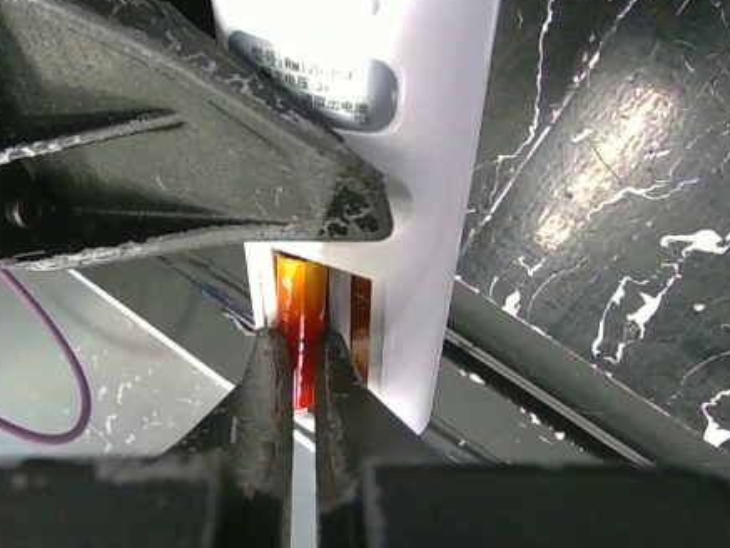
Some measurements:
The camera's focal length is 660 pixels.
Question: What is the distance between the camera and the spot at (x=202, y=197)?
Answer: Maybe 11.0 cm.

Question: For the log: distance between the spot at (x=261, y=131) and the spot at (x=608, y=34)?
Answer: That's roughly 19.4 cm.

Question: Compute the depth of the spot at (x=689, y=201) in camera coordinates.
Answer: 26.1 cm from the camera.

Question: From the viewpoint of this shot, is the spot at (x=266, y=331) under 27 cm away? Write 1 for yes and 0 for no.
Answer: 1

